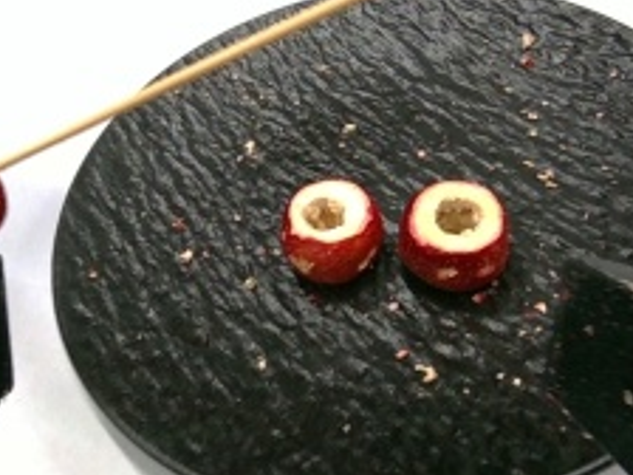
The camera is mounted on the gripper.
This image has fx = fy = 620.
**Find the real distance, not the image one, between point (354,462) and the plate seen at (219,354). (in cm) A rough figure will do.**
approx 5 cm

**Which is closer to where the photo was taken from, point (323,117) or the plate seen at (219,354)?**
The plate seen at (219,354) is closest.

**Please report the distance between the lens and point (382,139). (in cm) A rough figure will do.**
Around 23 cm.

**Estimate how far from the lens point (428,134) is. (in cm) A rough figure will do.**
Maybe 22 cm.

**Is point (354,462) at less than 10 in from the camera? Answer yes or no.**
yes

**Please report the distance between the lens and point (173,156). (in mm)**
About 234 mm.

